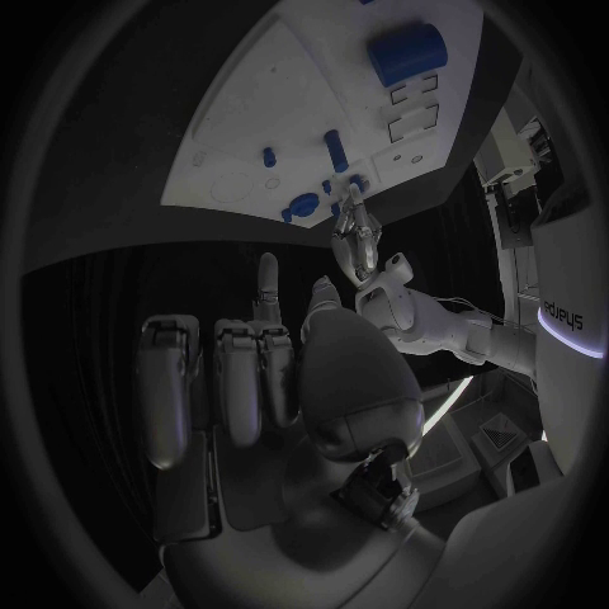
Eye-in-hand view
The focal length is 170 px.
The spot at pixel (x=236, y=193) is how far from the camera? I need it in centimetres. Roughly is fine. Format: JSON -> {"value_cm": 23}
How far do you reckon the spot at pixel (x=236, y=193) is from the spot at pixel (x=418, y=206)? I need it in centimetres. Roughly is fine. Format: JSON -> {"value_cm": 62}
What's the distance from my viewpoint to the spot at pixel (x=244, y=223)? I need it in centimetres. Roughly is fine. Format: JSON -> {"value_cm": 34}
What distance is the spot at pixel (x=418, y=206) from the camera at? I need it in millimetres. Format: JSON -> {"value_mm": 503}
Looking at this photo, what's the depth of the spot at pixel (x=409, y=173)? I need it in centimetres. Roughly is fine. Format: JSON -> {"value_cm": 27}
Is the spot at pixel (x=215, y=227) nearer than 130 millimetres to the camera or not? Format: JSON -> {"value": false}
